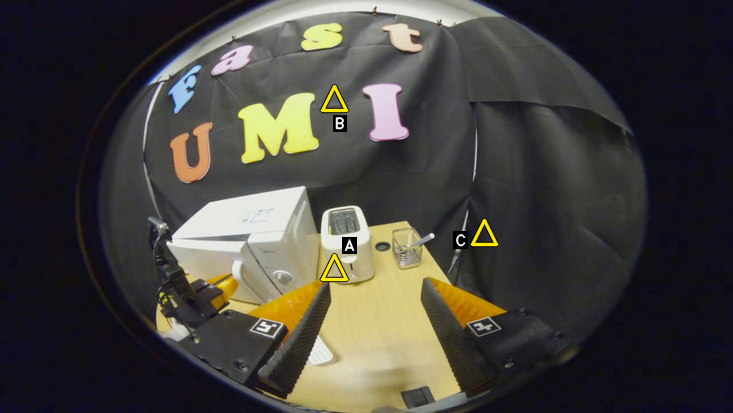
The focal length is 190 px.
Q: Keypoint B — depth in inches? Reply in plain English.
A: The camera is 25.5 in from keypoint B.
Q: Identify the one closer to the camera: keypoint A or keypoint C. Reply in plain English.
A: That would be keypoint A.
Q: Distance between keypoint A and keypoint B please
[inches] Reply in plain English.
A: It's about 29.7 in.
